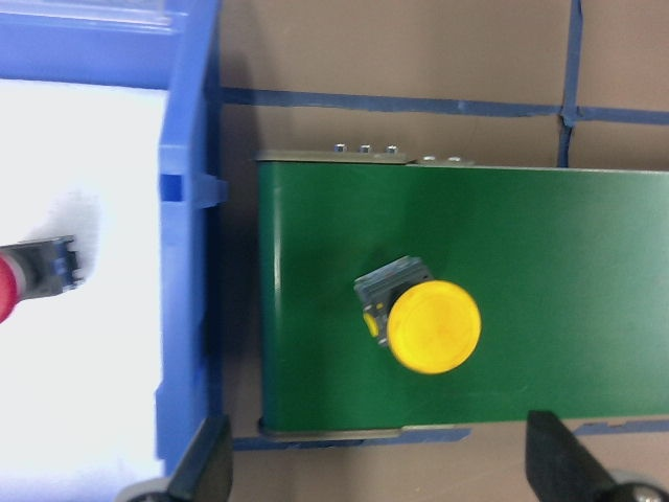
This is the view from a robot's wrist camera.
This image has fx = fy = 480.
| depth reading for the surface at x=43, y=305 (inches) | 11.5 |
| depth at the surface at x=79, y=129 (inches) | 11.5 |
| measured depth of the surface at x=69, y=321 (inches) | 11.6 |
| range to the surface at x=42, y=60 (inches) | 10.5 |
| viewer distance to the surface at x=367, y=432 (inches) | 11.0 |
